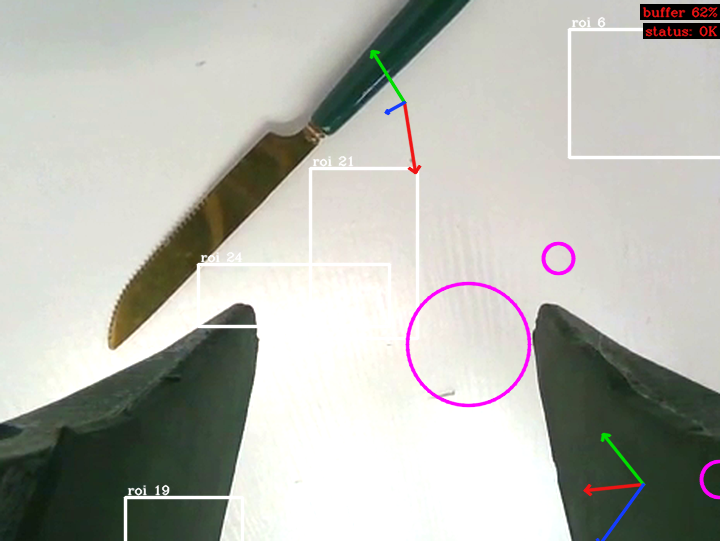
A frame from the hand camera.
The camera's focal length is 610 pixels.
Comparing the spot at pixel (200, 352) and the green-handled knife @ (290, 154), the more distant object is the green-handled knife @ (290, 154).
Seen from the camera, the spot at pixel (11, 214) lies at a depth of 213mm.
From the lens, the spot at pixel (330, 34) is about 207mm away.
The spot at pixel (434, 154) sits 233mm from the camera.
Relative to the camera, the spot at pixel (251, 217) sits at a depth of 230mm.
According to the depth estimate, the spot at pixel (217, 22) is 199mm from the camera.
